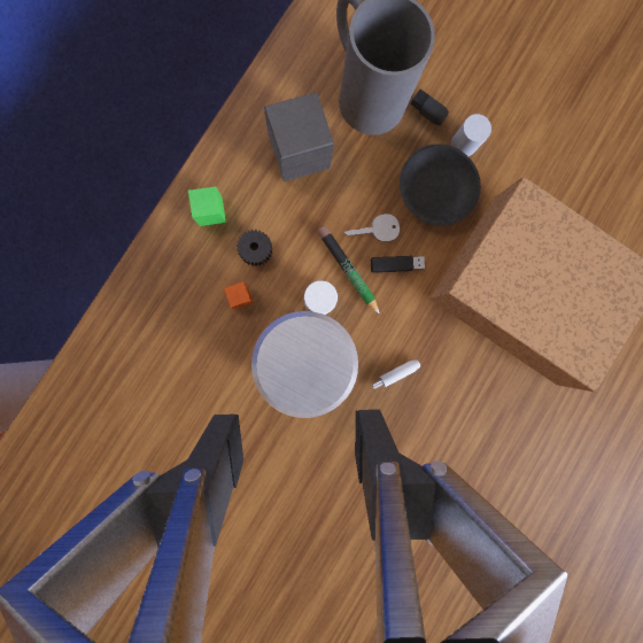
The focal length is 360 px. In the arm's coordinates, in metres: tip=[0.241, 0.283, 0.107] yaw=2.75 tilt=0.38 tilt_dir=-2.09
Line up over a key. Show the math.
Key: pixel (380, 229)
Going straight down, the gripper lands at: (299, 395)
Gap right in the image ≈ 0.085 m
Gap up in the image ≈ 0.145 m
Image right, in the arm's axes = (cos(yaw), sin(yaw)) = (cos(2.75), sin(2.75)) = (-0.924, 0.382)
Image up, in the arm's axes = (-sin(yaw), cos(yaw)) = (-0.382, -0.924)
Move = gap right × image right + gap up × image up = 0.085 × (-0.924, 0.382) + 0.145 × (-0.382, -0.924) = (-0.134, -0.102) m
Target = tip + move = (0.241, 0.283) + (-0.134, -0.102) = (0.107, 0.181) m
Distance to move = √((-0.134)² + (-0.102)²) = 0.168 m
Lined up already (within 0.02 m)? 0.168 ≥ 0.02, so no
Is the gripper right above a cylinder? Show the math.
Cylinder: pixel (320, 297)
Going straight down, the gripper lands at: (299, 395)
Gap right in the image ≈ 0.021 m
Gap up in the image ≈ 0.075 m
Image right, in the arm's axes = (cos(yaw), sin(yaw)) = (cos(2.75), sin(2.75)) = (-0.924, 0.382)
Image up, in the arm's axes = (-sin(yaw), cos(yaw)) = (-0.382, -0.924)
Move = gap right × image right + gap up × image up = 0.021 × (-0.924, 0.382) + 0.075 × (-0.382, -0.924) = (-0.048, -0.061) m
Target = tip + move = (0.241, 0.283) + (-0.048, -0.061) = (0.193, 0.222) m
Distance to move = √((-0.048)² + (-0.061)²) = 0.078 m
Lined up (within 0.02 m)? 0.078 ≥ 0.02, so no
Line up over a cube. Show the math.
Cube: pixel (238, 295)
Going straight down, the gripper lands at: (299, 395)
Gap right in the image ≈ -0.055 m
Gap up in the image ≈ 0.080 m
Image right, in the arm's axes = (cos(yaw), sin(yaw)) = (cos(2.75), sin(2.75)) = (-0.924, 0.382)
Image up, in the arm's axes = (-sin(yaw), cos(yaw)) = (-0.382, -0.924)
Move = gap right × image right + gap up × image up = -0.055 × (-0.924, 0.382) + 0.080 × (-0.382, -0.924) = (0.020, -0.095) m
Target = tip + move = (0.241, 0.283) + (0.020, -0.095) = (0.261, 0.188) m
Distance to move = √(0.020² + (-0.095)²) = 0.097 m
Lined up already (within 0.02 m)? 0.097 ≥ 0.02, so no
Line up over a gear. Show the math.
Gear: pixel (252, 241)
Going straight down, the gripper lands at: (299, 395)
Gap right in the image ≈ -0.042 m
Gap up in the image ≈ 0.132 m
Image right, in the arm's axes = (cos(yaw), sin(yaw)) = (cos(2.75), sin(2.75)) = (-0.924, 0.382)
Image up, in the arm's axes = (-sin(yaw), cos(yaw)) = (-0.382, -0.924)
Move = gap right × image right + gap up × image up = -0.042 × (-0.924, 0.382) + 0.132 × (-0.382, -0.924) = (-0.012, -0.138) m
Target = tip + move = (0.241, 0.283) + (-0.012, -0.138) = (0.229, 0.145) m
Distance to move = √((-0.012)² + (-0.138)²) = 0.139 m
Lined up already (within 0.02 m)? 0.139 ≥ 0.02, so no
